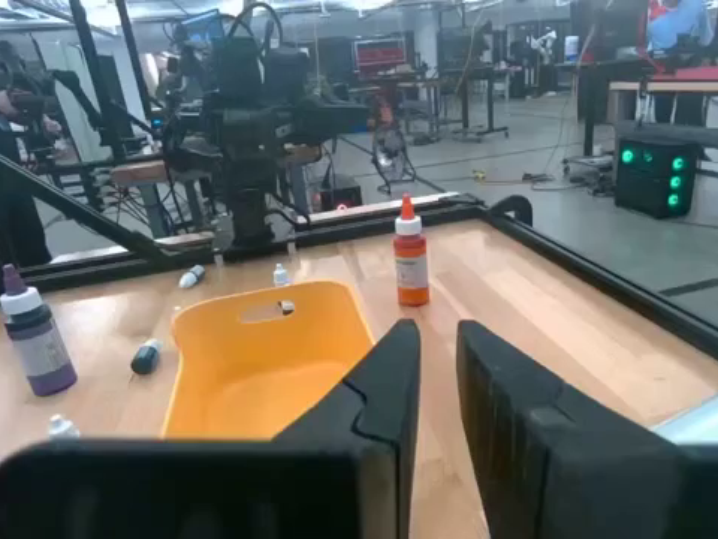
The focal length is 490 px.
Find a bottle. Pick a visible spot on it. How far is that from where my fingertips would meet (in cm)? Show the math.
Where the fingertips would meet: pixel (438, 354), depth ≈ 10.9 cm
Bottle: pixel (29, 322), depth ≈ 41.3 cm
Ahead = object depth - fingertip depth = 41.3 - 10.9 = 30.4 cm
Right of the fingertips ≈ -31.9 cm
Down from the fingertips ≈ 2.5 cm
Straight-line distance = √(ahead² + right² + down²) = √(30.4² + (-31.9)² + 2.5²) = 44.1 cm
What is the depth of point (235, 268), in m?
0.701
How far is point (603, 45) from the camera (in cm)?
361.3
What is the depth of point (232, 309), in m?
0.405
